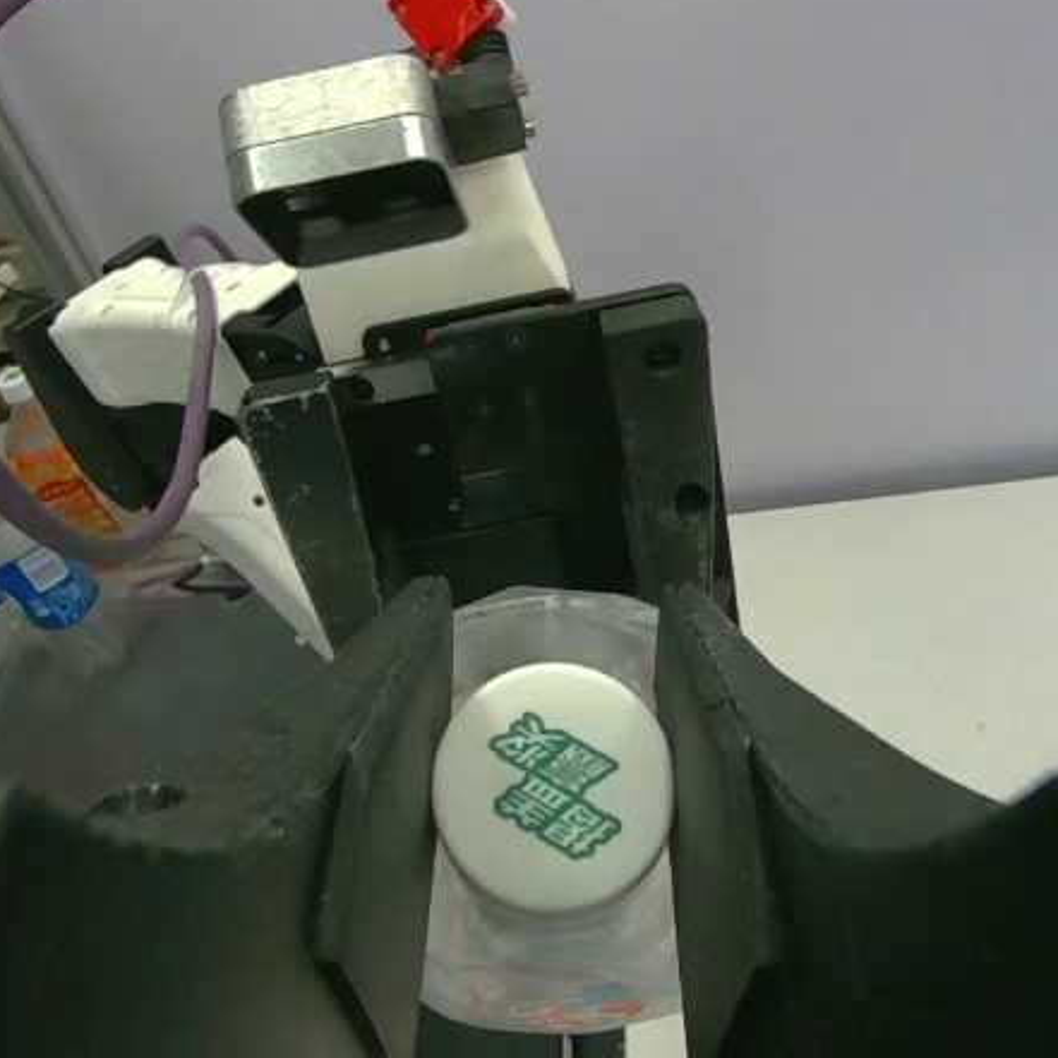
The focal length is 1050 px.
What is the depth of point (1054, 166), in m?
0.67
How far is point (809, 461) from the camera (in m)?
0.84
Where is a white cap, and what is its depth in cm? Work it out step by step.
Position in the image: (550, 759)
Opposite edges: (552, 663), (552, 912)
Size in pixels = 912 - 663 = 249 px
Physical size ≈ 2.8 cm
Depth = focal length × physical size / size in pixels = 1050 × 2.8 / 249 = 11.8 cm
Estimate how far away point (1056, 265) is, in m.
0.72
